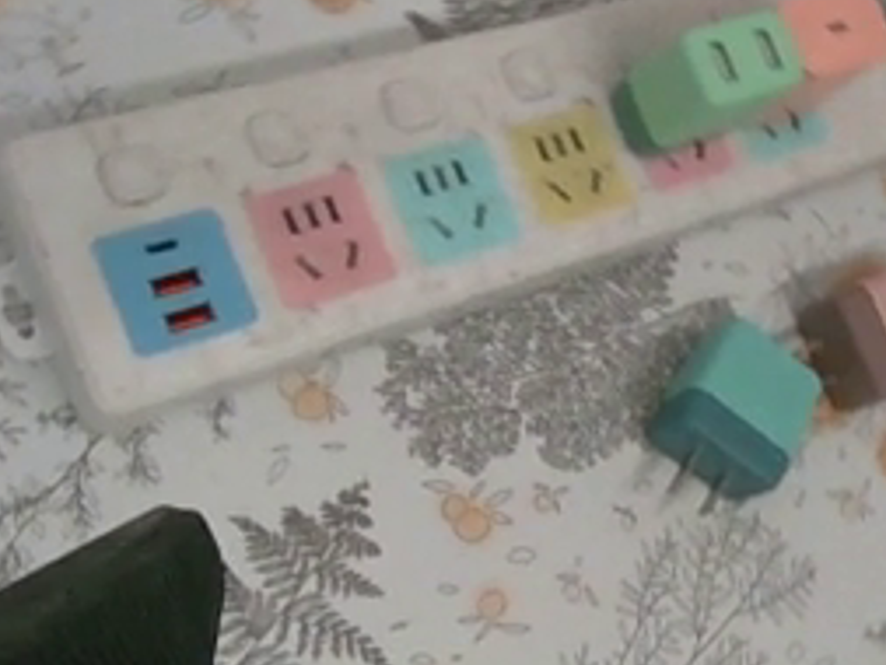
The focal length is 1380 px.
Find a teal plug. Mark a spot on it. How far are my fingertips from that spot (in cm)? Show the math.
Where the fingertips would meet: at (635, 540), depth ≈ 14.9 cm
Teal plug: at (733, 414), depth ≈ 43.2 cm
Ahead = object depth - fingertip depth = 43.2 - 14.9 = 28.3 cm
Right of the fingertips ≈ 3.3 cm
Down from the fingertips ≈ -0.4 cm
Total distance = √(ahead² + right² + down²) = √(28.3² + 3.3² + (-0.4)²) = 28.5 cm
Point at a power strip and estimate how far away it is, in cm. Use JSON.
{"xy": [236, 232], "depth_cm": 37.2}
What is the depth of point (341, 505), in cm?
39.7
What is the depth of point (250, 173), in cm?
37.8
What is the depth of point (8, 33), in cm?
38.8
